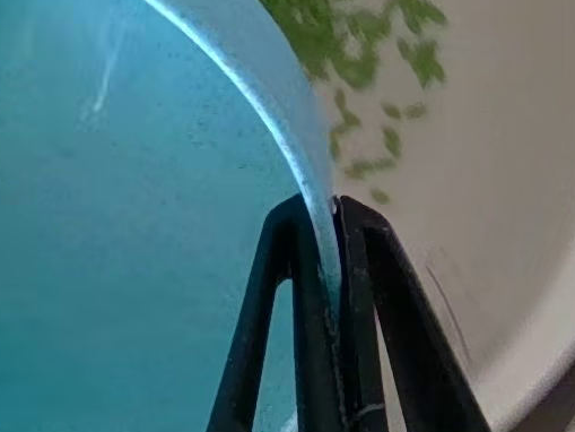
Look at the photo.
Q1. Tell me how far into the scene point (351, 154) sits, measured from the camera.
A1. 28.1 cm

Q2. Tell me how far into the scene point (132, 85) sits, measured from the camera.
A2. 15.9 cm

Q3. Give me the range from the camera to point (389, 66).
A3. 27.4 cm

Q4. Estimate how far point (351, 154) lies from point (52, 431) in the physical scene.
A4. 15.8 cm

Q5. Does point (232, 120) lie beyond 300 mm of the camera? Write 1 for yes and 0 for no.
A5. 0

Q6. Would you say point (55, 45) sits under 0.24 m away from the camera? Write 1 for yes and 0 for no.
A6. 1

